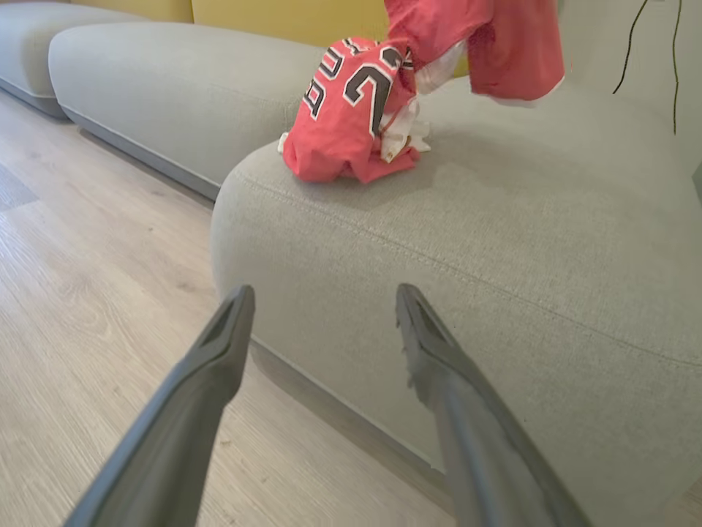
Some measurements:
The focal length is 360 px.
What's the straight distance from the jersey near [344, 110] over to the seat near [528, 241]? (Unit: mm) 202 mm
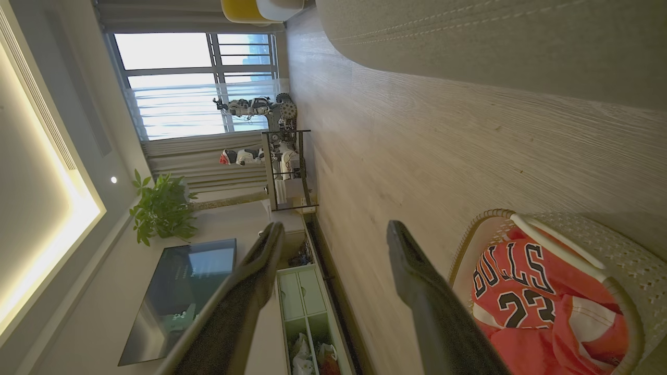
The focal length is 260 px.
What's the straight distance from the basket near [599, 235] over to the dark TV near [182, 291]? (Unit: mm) 2913 mm
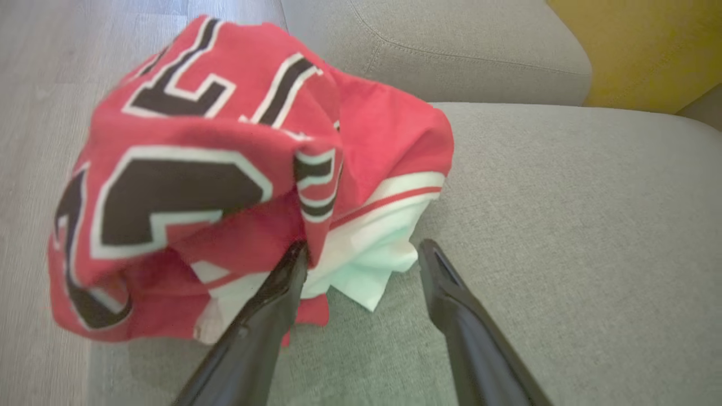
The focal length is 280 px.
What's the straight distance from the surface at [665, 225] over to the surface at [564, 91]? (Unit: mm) 368 mm
